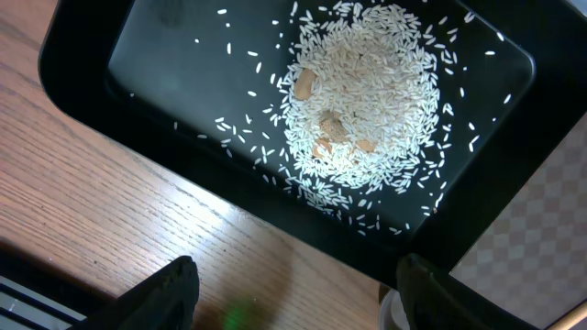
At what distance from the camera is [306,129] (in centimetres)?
20.3

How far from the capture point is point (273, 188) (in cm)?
21.5

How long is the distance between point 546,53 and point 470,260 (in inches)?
6.17

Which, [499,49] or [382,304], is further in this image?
[382,304]

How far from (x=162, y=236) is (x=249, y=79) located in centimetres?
13.7

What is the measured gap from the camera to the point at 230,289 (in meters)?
0.24

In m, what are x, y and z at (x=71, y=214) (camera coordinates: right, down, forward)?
(-0.169, 0.037, 0.222)

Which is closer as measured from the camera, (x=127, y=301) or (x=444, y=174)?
(x=127, y=301)

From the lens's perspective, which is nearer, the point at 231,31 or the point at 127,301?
the point at 127,301

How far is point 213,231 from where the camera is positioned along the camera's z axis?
229 mm

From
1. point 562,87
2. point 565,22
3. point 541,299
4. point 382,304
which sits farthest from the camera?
point 541,299

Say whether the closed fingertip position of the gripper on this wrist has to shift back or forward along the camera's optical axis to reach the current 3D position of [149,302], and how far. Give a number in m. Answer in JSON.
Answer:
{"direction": "back", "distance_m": 0.027}

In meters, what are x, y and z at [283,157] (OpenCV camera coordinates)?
(-0.008, -0.006, 0.210)

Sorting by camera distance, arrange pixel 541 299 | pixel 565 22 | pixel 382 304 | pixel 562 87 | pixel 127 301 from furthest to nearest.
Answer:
1. pixel 541 299
2. pixel 382 304
3. pixel 562 87
4. pixel 565 22
5. pixel 127 301

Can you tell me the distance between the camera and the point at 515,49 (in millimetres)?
194

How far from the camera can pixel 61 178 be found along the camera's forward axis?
0.21 m

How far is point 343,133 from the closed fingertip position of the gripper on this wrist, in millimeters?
126

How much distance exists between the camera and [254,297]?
0.25 meters

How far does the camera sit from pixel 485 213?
7.44 inches

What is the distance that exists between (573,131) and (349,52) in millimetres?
172

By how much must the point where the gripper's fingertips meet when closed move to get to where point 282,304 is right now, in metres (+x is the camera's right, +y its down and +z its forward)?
(-0.011, 0.084, 0.155)

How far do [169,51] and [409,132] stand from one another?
16.8 centimetres

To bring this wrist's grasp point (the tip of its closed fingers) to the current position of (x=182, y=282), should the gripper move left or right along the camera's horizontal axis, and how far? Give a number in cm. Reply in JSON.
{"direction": "left", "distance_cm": 3.2}

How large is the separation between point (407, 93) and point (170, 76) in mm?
157

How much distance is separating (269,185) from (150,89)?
0.335ft

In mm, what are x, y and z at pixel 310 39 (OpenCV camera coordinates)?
(9, -80, 189)

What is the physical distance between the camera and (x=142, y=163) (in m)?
0.21
